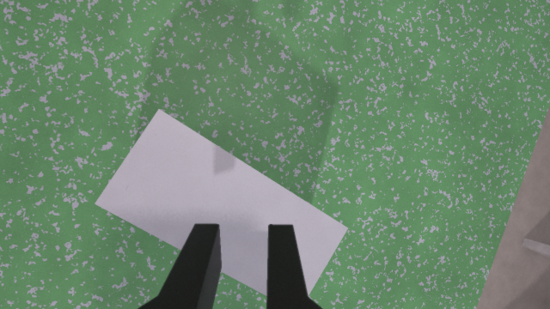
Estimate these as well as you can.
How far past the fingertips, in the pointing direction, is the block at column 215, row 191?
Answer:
approx. 32 mm
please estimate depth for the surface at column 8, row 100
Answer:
approx. 181 mm
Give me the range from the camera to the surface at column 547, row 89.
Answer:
approx. 268 mm
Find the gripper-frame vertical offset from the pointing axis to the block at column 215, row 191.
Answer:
up by 8 mm
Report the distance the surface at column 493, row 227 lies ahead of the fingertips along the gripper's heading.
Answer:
approx. 119 mm
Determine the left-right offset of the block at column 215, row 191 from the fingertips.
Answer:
left by 16 mm
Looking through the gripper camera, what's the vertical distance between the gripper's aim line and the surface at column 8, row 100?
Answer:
up by 43 mm
